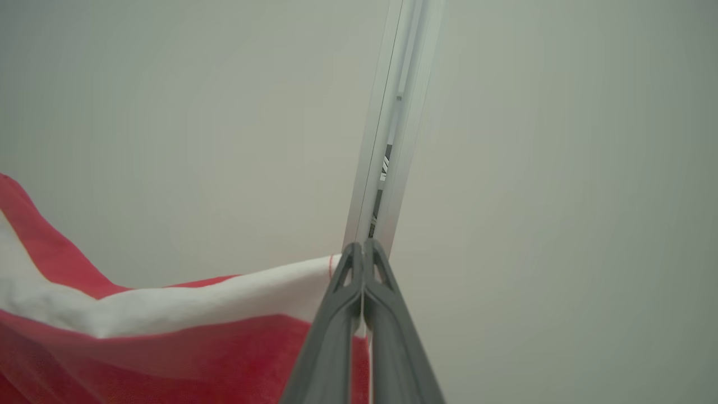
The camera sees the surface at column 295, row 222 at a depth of 18.3 in.
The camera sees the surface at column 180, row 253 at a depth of 20.7 in.
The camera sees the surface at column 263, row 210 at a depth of 18.9 in.
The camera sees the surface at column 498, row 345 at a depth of 15.1 in.
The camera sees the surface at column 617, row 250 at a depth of 13.3 in.
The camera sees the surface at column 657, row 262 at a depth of 12.8 in.
